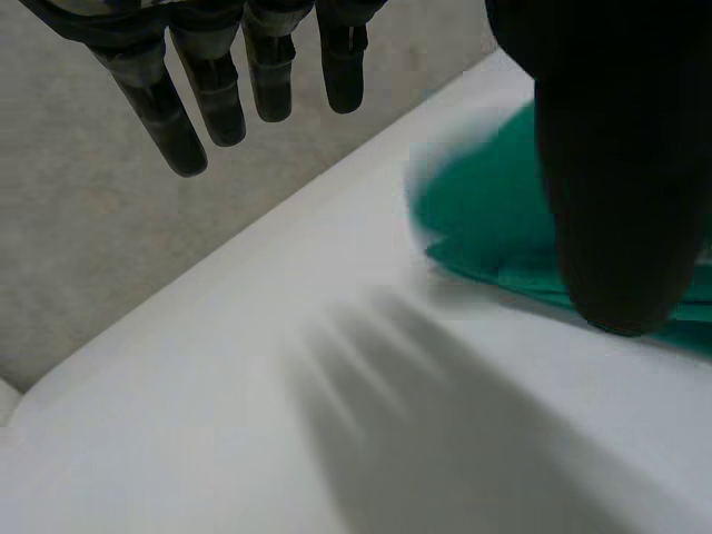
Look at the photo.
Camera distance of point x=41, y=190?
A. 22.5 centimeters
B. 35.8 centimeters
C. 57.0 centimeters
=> C.
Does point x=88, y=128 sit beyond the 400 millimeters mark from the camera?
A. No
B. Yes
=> B.
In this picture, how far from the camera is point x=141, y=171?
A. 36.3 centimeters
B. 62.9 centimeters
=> B.
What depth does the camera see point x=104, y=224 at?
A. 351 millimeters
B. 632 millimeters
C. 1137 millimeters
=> B.
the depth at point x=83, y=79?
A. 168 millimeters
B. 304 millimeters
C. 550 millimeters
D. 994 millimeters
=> C.
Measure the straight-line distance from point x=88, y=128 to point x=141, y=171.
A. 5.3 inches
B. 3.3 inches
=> B.
